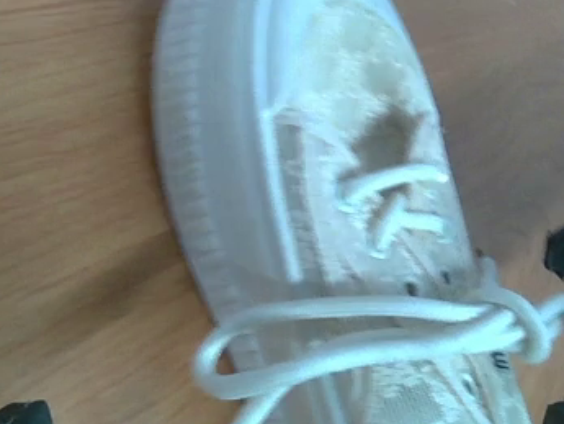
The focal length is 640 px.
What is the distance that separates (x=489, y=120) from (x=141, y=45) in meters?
0.205

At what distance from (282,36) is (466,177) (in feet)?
0.539

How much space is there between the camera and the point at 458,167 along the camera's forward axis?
1.001ft

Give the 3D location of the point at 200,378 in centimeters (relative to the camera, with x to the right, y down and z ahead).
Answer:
(-1.9, 3.9, 14.9)

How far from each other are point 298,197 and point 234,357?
0.055m

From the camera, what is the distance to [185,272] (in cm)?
19.2

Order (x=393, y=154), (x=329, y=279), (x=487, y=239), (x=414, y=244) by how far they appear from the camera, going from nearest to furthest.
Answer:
(x=329, y=279), (x=414, y=244), (x=393, y=154), (x=487, y=239)

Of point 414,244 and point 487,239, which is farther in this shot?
point 487,239

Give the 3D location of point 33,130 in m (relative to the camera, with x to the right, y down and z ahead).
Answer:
(-0.067, -0.022, 0.172)

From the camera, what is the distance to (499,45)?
0.367 metres

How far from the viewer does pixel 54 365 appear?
6.32 inches

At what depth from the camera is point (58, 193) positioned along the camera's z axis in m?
0.172

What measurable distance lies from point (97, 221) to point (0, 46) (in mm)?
53

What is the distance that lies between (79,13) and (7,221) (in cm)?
6.8

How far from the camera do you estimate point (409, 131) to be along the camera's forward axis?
21.4 centimetres

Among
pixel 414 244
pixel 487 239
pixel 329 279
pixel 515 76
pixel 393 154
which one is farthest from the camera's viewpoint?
pixel 515 76

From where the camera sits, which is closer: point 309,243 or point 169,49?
point 309,243

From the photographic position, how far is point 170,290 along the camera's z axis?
188 millimetres

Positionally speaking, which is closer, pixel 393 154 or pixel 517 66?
pixel 393 154

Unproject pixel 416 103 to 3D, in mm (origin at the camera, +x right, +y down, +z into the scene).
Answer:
(44, -36, 211)

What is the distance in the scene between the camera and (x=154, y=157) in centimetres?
19.5

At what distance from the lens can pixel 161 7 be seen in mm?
211

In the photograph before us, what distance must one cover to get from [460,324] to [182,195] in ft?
0.276
